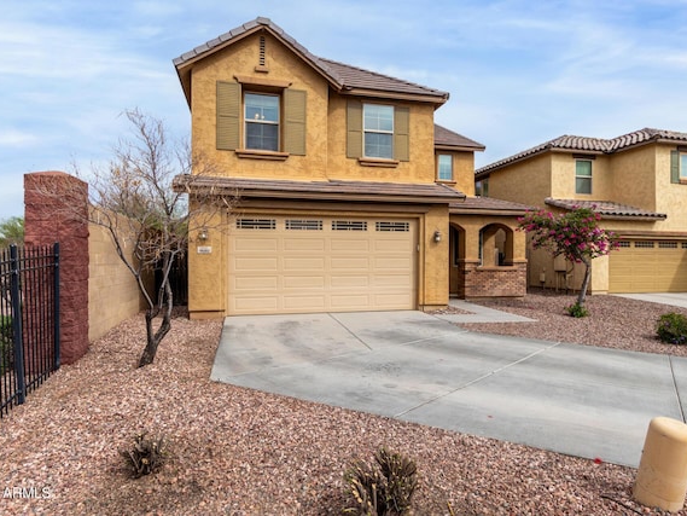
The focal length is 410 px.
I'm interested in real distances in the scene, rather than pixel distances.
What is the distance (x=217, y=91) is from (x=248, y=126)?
1131 mm

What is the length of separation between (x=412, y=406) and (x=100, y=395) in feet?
12.5

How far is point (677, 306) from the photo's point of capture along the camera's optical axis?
556 inches

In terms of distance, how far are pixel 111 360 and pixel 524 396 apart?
624 cm

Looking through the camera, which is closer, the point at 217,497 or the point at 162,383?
the point at 217,497

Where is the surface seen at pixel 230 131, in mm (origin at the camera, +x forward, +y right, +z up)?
(10997, -3010, 3370)

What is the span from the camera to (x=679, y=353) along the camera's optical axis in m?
7.98

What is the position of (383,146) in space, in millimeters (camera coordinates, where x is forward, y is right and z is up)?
(12431, 1210, 3362)

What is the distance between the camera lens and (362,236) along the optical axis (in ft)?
38.6

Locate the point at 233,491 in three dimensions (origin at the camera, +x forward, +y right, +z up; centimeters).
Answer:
(332, -88, -187)

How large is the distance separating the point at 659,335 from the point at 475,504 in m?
8.30

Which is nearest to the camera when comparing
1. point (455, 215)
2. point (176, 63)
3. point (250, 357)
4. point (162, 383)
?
point (162, 383)

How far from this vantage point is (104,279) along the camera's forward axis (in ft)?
27.8

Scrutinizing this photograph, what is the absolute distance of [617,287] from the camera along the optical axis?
1809 cm

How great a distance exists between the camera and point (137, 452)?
3.52 metres

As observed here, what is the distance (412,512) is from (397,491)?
168 millimetres

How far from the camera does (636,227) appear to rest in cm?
1812

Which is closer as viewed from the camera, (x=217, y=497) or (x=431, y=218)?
(x=217, y=497)

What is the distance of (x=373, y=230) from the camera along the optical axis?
11.9 m

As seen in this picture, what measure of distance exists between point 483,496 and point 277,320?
763 centimetres

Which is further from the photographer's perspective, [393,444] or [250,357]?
[250,357]

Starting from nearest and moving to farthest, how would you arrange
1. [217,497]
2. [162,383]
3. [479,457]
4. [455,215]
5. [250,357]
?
[217,497], [479,457], [162,383], [250,357], [455,215]

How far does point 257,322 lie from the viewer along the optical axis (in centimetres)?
1020
